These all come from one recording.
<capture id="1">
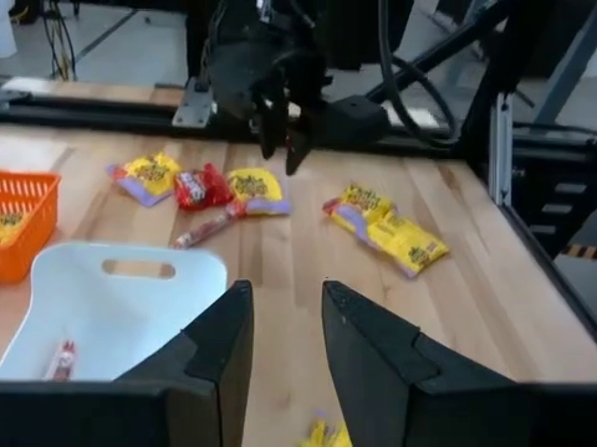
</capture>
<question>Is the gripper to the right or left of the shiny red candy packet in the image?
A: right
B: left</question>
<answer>A</answer>
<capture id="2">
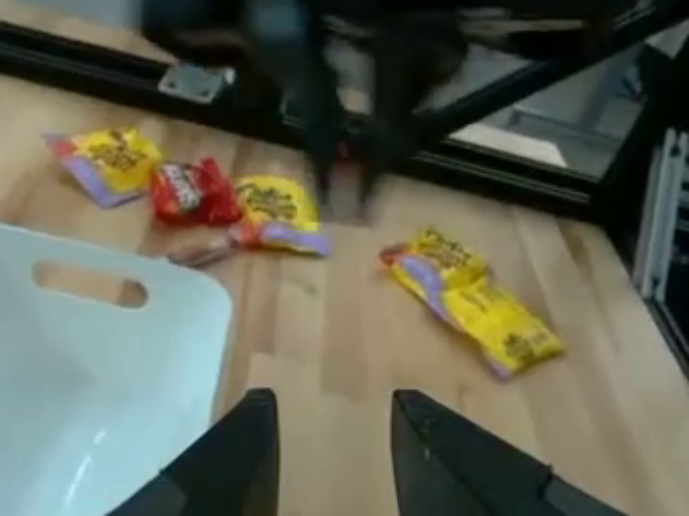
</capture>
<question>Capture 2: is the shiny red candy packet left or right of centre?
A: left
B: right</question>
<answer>A</answer>
